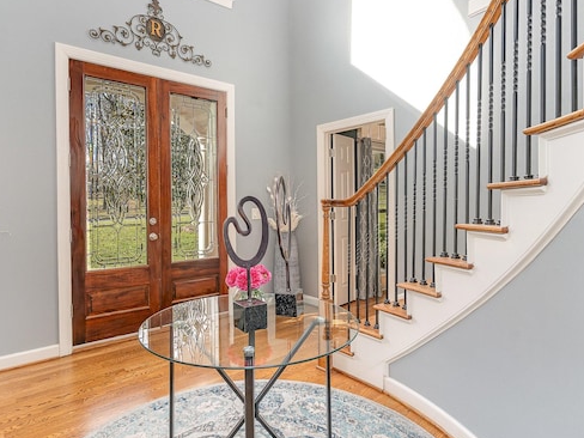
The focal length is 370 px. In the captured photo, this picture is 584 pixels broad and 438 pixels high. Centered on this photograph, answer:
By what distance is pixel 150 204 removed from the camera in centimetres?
332

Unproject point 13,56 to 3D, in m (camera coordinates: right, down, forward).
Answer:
(-2.05, -1.20, 2.62)

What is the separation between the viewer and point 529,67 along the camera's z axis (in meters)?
1.54

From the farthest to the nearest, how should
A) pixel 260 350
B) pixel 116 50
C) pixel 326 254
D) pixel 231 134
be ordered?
pixel 231 134 > pixel 116 50 > pixel 326 254 > pixel 260 350

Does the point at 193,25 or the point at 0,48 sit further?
the point at 193,25

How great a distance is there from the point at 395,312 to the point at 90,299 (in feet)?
8.00

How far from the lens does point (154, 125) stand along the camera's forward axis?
3344 millimetres

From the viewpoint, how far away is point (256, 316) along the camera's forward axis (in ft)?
5.54

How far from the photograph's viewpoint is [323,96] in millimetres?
4164

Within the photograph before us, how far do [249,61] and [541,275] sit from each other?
3.61 m

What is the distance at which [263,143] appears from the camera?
14.0ft

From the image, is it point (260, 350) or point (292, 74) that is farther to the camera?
point (292, 74)

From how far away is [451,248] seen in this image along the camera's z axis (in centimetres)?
309

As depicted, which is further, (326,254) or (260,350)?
(326,254)

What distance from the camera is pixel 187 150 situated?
3623mm

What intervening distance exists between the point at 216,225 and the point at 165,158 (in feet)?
2.81

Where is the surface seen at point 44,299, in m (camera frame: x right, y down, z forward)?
(-1.93, 0.63, 2.79)

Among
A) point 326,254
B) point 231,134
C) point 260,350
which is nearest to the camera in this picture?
point 260,350

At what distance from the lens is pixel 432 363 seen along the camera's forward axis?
79.3 inches

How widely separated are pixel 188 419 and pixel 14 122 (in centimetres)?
243

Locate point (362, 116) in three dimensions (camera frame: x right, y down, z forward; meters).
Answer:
(0.70, -1.04, 3.78)

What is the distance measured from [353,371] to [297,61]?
3.51 meters

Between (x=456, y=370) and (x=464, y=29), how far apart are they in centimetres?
264
